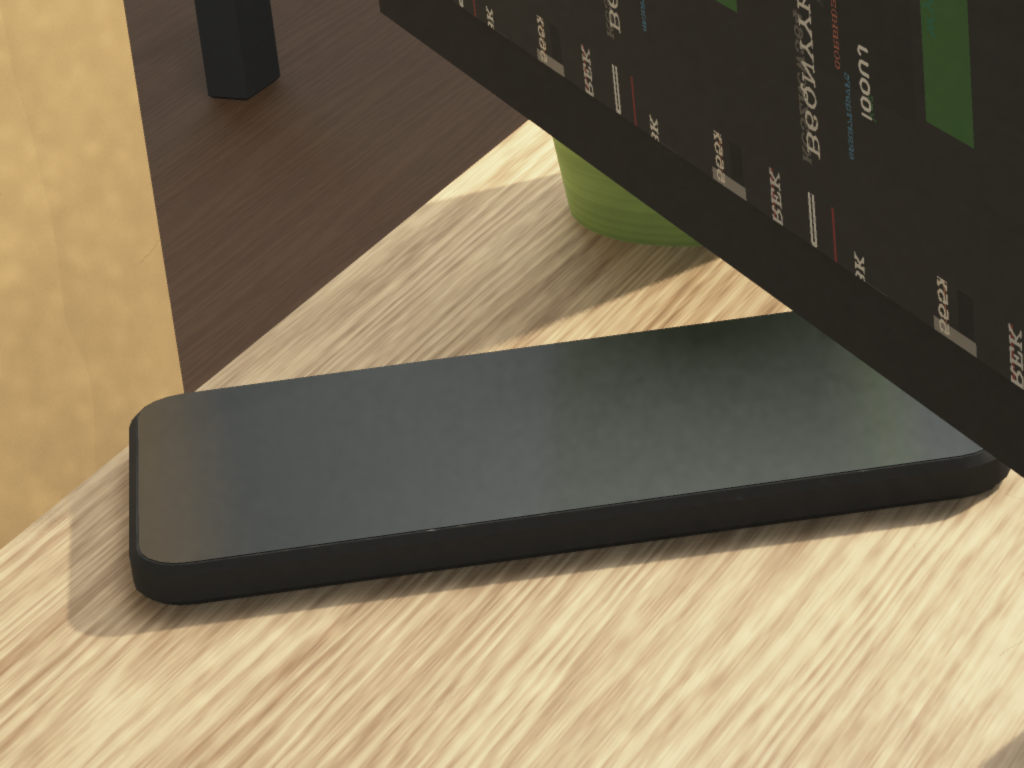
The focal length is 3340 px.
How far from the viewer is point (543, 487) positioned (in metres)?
0.60

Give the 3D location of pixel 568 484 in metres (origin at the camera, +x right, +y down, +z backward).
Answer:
(0.010, 0.018, -0.598)

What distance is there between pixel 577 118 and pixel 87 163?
58.7cm

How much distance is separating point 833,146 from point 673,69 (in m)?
0.04

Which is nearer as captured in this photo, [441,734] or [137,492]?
[441,734]

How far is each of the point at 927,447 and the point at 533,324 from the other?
0.12m

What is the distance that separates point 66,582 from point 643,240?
0.567 feet

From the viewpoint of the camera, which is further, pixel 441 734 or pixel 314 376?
pixel 314 376

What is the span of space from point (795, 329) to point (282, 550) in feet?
0.40

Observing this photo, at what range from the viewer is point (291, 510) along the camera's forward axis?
600mm

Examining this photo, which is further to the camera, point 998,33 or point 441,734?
point 441,734

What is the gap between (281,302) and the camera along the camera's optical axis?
313.2 centimetres

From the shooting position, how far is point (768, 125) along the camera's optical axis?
387 mm

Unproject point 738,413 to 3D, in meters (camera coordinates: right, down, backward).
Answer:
(0.042, 0.005, -0.618)

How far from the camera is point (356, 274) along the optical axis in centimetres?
72.0

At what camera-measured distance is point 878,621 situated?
55.8cm

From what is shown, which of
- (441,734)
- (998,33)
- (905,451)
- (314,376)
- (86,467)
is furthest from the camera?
(86,467)

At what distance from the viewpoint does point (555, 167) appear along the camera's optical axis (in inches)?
30.18

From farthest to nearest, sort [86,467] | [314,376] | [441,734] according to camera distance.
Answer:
[86,467] → [314,376] → [441,734]

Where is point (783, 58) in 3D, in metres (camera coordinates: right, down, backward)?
(0.031, -0.037, -0.378)

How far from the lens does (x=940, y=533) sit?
1.917 ft

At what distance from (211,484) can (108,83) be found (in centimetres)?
42.9

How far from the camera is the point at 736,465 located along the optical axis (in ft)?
1.96
